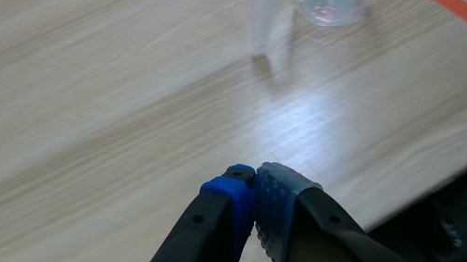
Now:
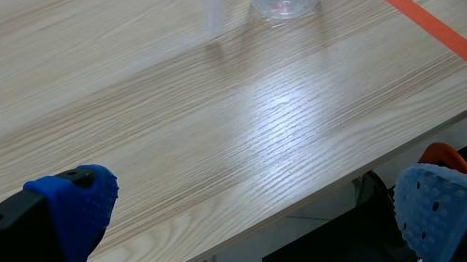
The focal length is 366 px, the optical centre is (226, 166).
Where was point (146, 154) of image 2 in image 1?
[203, 175]
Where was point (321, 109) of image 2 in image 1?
[384, 123]
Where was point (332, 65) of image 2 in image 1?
[389, 74]
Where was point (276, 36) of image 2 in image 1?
[326, 45]
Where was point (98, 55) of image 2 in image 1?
[139, 69]
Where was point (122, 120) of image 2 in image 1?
[173, 140]
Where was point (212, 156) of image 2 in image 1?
hidden
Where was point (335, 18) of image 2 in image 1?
[387, 23]
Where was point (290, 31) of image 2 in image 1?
[340, 38]
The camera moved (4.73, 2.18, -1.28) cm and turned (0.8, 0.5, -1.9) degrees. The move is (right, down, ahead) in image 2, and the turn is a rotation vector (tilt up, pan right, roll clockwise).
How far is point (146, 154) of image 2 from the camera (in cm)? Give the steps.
In image 1: (203, 175)
Lens distortion: small
With the camera's turn undone = (203, 175) rotated by (-0.8, -0.5, 1.9) degrees = (199, 179)
Disparity in x = 199 - 146 = 53 px
Pixels from centre = 199 - 226 = -27 px
Depth = (focal length × move right - pixels from centre × move ahead) / disparity = (366 × 4.73 - (-27) × (-1.28)) / 53 = (1731.18 - 34.56) / 53 = 1696.62 / 53 = 32.0 cm
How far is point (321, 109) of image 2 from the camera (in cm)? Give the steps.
In image 1: (384, 123)
Lens distortion: small
With the camera's turn undone = (384, 123) rotated by (-0.8, -0.5, 1.9) degrees = (381, 134)
Disparity in x = 381 - 321 = 60 px
Pixels from centre = 381 - 226 = 155 px
Depth = (focal length × move right - pixels from centre × move ahead) / disparity = (366 × 4.73 - 155 × (-1.28)) / 60 = (1731.18 - (-198.4)) / 60 = 1929.58 / 60 = 32.2 cm
